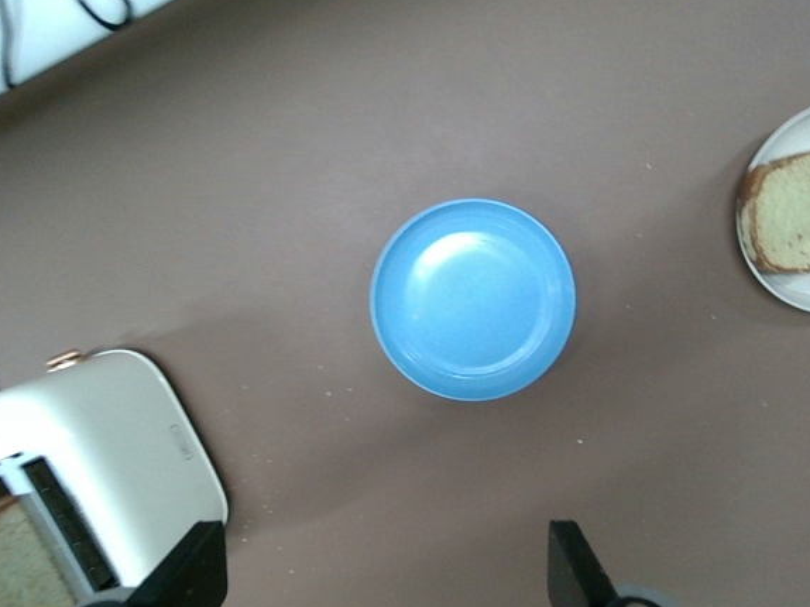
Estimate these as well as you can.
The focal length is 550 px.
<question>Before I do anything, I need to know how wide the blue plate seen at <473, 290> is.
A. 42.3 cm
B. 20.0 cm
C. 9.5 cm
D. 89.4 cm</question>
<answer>B</answer>
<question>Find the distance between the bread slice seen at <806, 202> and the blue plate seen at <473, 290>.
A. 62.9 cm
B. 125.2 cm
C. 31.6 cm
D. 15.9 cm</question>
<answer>C</answer>
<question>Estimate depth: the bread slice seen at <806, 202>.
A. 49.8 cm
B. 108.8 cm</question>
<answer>A</answer>
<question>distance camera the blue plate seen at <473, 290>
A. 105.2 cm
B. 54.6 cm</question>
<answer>B</answer>
